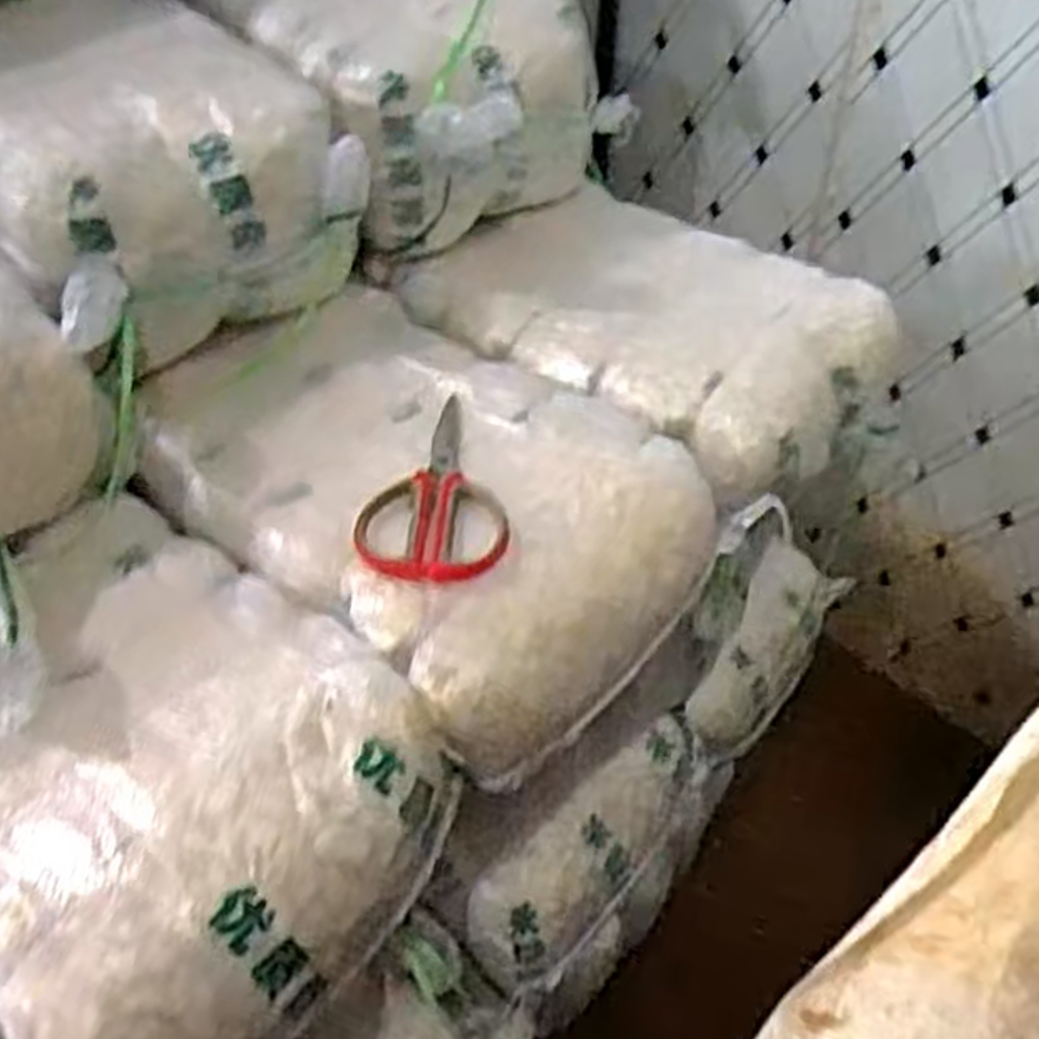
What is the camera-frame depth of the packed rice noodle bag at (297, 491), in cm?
81.2
